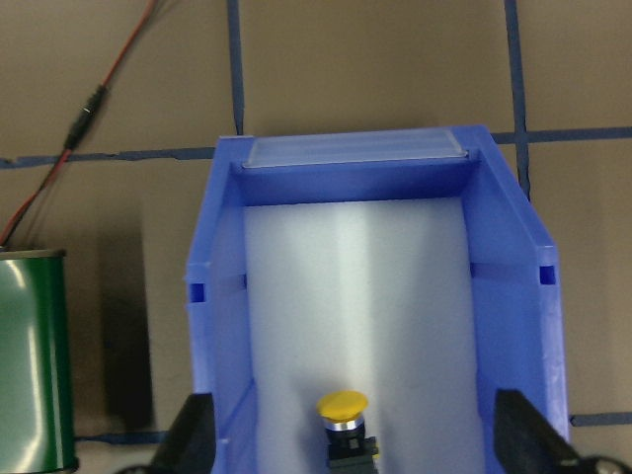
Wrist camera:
**How far is it from the fingertips to the yellow-capped button, in centimeters?**
19.1

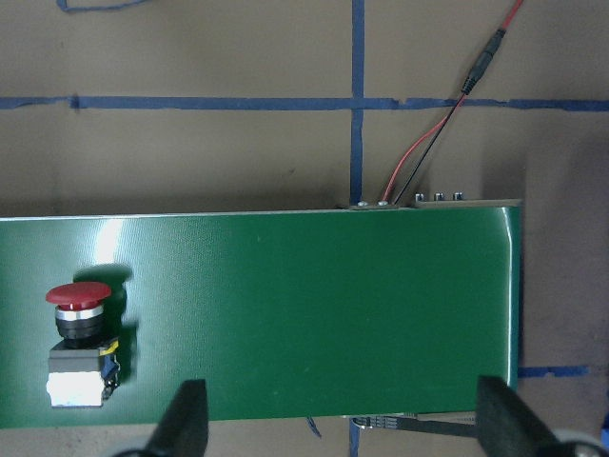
**How far is it from the fingertips to the red-capped button, in centimeters?**
21.0

